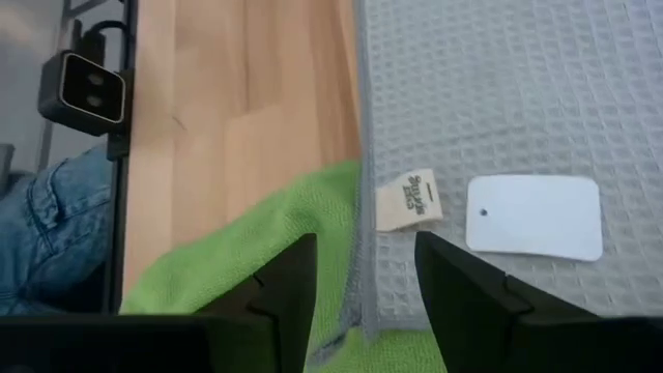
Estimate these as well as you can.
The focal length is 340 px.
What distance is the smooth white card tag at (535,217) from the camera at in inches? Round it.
6
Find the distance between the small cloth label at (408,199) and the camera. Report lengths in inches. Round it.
7
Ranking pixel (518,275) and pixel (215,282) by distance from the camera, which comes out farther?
pixel (215,282)
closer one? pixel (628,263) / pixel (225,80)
pixel (628,263)
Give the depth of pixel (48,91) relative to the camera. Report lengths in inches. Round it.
9
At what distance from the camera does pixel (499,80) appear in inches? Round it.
7
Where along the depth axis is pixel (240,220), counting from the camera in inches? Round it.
8
